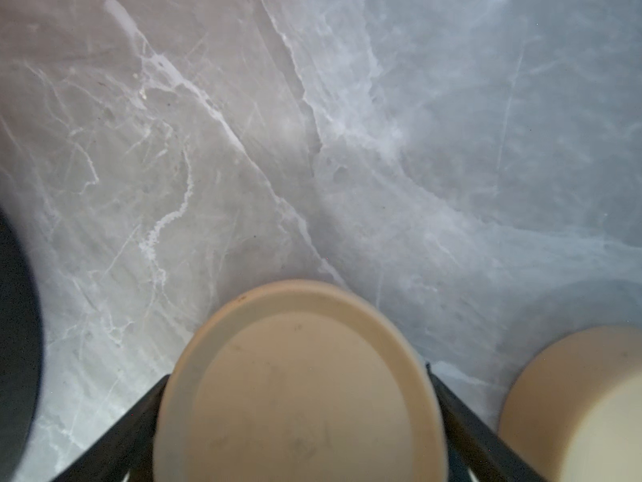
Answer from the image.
Say the depth of the point at [393, 319]. Use inches.
=> 4.1 in
What's the depth of the point at [58, 198] in this frame, in inches?
=> 4.0 in
Tell me how far into the scene the point at [599, 152] sits, measured from the camera. Use inches.
=> 4.2 in
So how far away from us is the point at [63, 160] in this picture, in inches?
=> 4.0 in
From the camera, how far is the point at [321, 202], in inches?
=> 4.1 in
How much distance separates the camera from the point at [290, 63], in inches?
=> 4.1 in
